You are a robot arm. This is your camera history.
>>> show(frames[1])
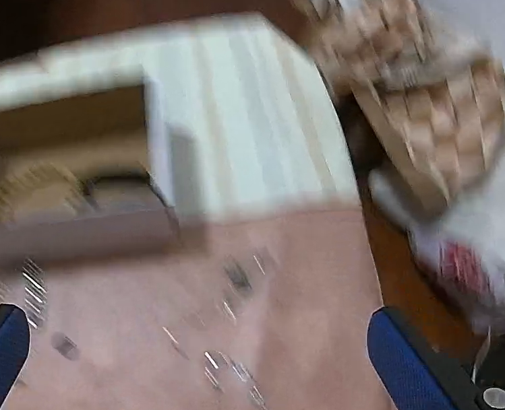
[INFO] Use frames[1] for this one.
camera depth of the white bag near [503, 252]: 0.556m
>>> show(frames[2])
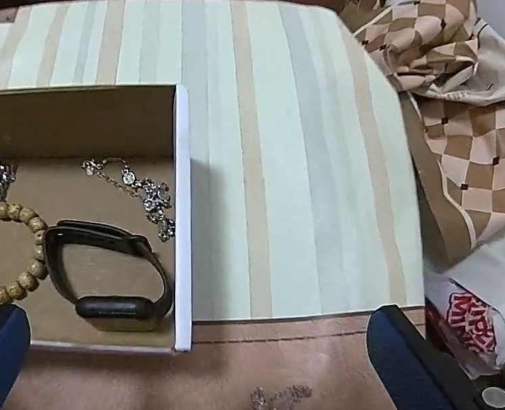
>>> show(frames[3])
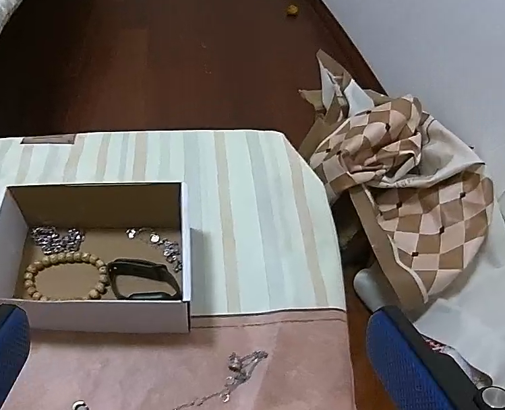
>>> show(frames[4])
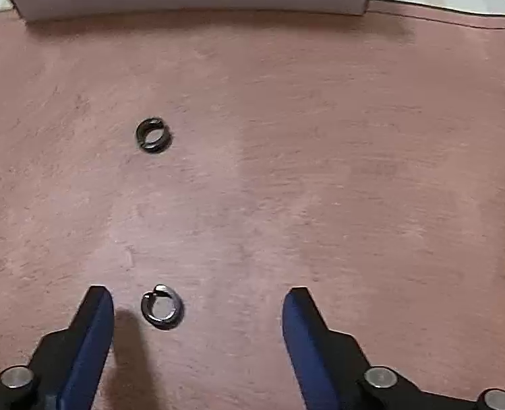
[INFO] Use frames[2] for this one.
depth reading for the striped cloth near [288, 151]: 0.254m
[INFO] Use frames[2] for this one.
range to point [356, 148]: 0.262m
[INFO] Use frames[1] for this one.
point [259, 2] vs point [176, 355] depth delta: 0.900m
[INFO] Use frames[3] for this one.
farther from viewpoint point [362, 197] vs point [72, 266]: point [362, 197]
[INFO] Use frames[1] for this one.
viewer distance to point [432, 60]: 0.688m
